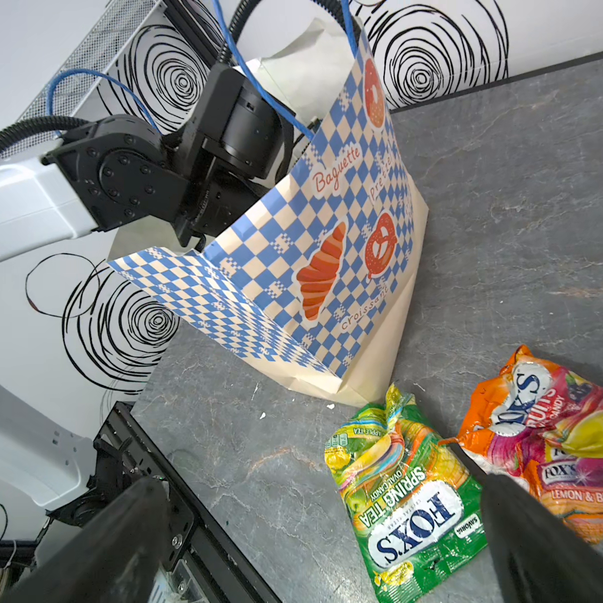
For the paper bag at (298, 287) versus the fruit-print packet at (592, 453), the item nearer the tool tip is the paper bag.
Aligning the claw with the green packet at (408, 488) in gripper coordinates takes 8 cm right and 19 cm down.
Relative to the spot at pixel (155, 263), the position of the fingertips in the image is lower.
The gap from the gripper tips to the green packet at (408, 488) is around 25 cm.
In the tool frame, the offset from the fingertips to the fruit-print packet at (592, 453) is 18 cm right, 10 cm down and 9 cm forward.
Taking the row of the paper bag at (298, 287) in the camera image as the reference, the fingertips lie below it.
